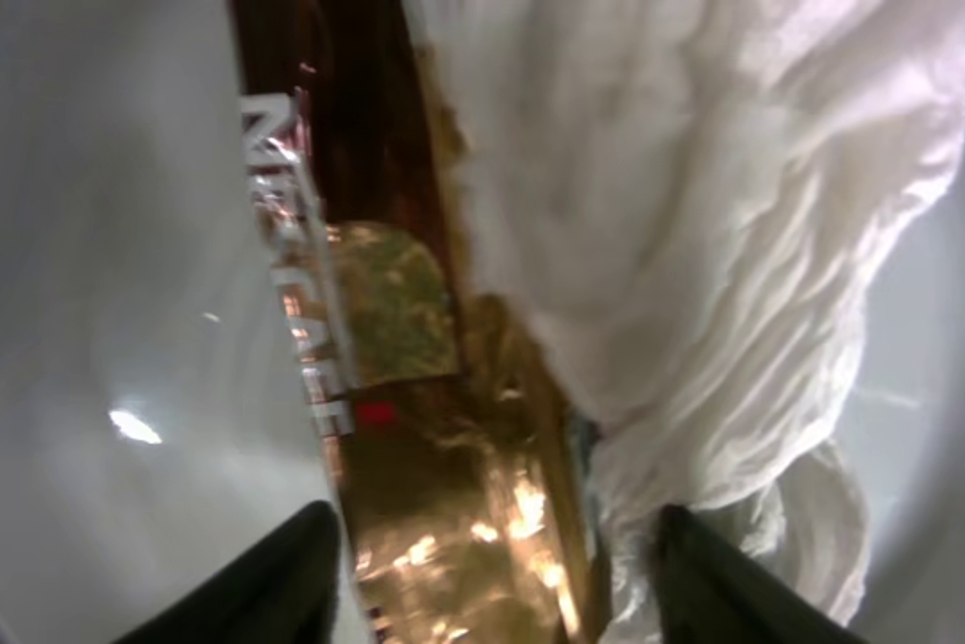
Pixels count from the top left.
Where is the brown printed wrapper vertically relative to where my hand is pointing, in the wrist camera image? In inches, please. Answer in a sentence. The up/down move of the end effector in its own frame that lines it up with the brown printed wrapper is 1.0 in up.
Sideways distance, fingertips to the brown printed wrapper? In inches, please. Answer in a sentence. The arm's lateral step to align the jaws with the brown printed wrapper is 0.3 in to the left.
